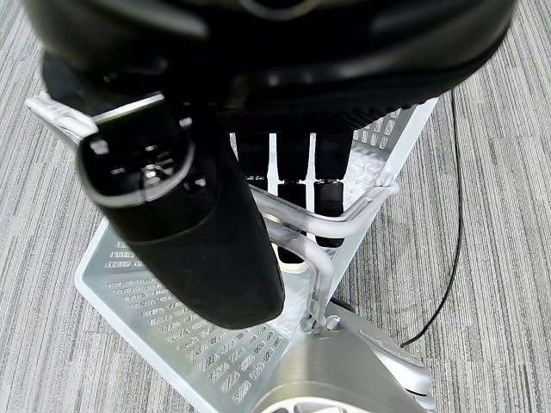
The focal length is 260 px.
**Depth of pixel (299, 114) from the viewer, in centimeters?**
6.4cm

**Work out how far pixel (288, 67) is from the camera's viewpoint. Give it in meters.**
0.050m

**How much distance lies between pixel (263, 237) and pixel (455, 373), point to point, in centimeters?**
65.1cm

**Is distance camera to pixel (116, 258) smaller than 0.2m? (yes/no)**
no

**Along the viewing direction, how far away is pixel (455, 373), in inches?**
20.4in

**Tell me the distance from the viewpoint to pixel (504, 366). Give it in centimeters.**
51.3cm

